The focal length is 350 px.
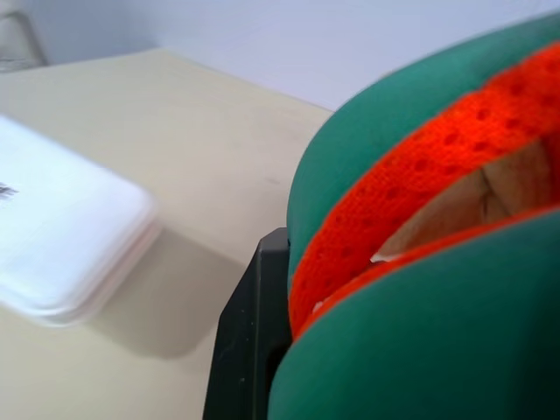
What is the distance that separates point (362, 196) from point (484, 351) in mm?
28

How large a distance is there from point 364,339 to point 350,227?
19mm

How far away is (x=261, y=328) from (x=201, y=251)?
20.9cm

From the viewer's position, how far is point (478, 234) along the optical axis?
0.180ft

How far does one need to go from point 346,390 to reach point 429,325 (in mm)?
15

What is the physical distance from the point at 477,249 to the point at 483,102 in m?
0.023

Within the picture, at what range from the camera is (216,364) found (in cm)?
6.6

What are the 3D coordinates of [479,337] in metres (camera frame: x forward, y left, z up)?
(0.047, -0.028, -0.017)

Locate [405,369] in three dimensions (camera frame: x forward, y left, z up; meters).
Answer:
(0.049, -0.018, -0.023)

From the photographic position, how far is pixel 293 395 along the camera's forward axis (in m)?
0.056

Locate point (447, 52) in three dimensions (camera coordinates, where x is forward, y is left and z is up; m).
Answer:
(0.064, -0.031, 0.029)

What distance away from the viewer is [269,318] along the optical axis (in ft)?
0.210

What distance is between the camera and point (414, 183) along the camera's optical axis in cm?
6.0

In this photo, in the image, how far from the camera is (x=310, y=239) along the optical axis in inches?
2.46

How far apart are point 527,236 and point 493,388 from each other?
23mm

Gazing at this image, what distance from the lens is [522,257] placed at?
5.0 cm

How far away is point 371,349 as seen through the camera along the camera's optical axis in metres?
0.052

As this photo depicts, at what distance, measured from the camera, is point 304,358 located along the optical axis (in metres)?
0.059
